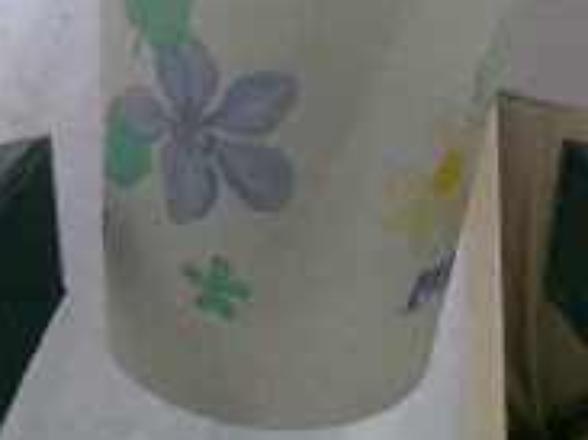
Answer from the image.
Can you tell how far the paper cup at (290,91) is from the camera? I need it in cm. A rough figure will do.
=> ~8 cm
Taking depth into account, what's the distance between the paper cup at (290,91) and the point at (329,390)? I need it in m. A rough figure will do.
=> ~0.05 m
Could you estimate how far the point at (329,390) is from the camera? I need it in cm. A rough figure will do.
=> ~10 cm
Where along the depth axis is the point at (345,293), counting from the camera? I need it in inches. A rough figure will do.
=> ~4 in
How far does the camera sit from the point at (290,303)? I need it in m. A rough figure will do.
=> ~0.10 m
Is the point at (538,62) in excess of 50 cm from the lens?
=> yes
